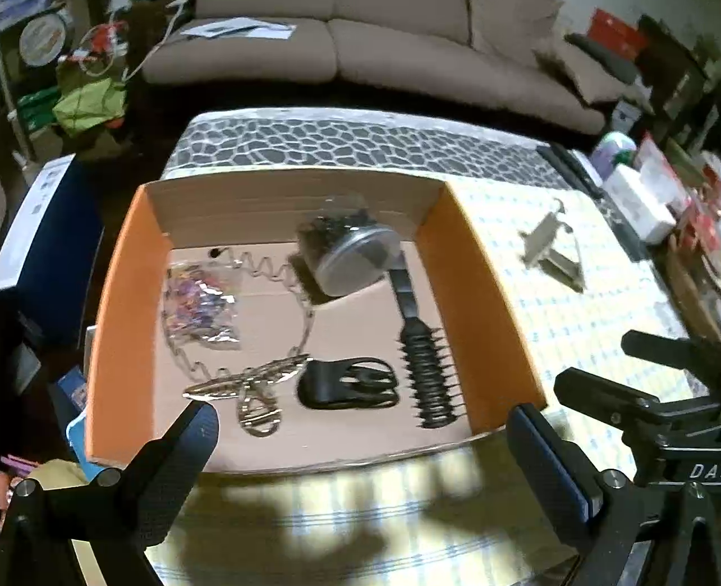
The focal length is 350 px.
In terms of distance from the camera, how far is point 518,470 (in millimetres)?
263

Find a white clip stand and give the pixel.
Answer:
(551, 248)

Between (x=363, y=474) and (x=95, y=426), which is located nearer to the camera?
(x=95, y=426)

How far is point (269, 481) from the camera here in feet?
0.757

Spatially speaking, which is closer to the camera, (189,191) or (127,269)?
(127,269)

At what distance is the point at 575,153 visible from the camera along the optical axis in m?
0.698

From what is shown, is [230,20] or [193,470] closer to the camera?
[193,470]

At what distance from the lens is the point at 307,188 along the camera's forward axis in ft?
1.037

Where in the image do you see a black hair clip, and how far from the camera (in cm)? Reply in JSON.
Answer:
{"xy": [347, 391], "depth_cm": 26.0}

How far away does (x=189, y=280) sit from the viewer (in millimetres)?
287

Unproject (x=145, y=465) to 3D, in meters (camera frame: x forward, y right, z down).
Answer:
(0.069, -0.056, 0.044)

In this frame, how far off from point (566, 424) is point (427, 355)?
17.8 centimetres

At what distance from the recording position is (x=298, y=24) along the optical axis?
982mm

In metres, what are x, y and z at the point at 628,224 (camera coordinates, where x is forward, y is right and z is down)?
(0.551, 0.557, -0.147)

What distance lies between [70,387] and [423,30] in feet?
5.746

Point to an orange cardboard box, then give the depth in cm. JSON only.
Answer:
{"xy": [116, 302], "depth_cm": 20.5}

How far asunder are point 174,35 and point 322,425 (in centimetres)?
122.5

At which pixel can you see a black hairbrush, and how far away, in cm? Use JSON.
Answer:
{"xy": [420, 358], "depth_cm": 30.5}

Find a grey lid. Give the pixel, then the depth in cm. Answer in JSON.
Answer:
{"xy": [350, 260], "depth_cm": 28.9}

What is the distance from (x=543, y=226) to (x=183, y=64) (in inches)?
39.50

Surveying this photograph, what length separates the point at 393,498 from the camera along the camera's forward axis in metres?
0.238

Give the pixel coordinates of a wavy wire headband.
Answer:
(303, 307)

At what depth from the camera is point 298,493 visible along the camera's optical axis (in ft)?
0.754
